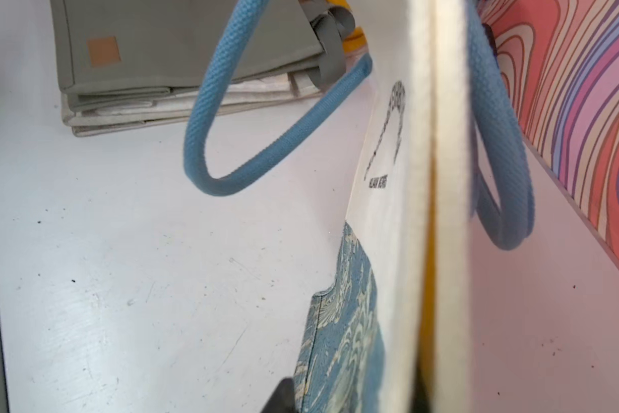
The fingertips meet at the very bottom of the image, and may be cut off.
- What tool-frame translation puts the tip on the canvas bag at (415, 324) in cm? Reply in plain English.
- Shift 1.0 centimeters right, 3.9 centimeters up and 1.4 centimeters back.
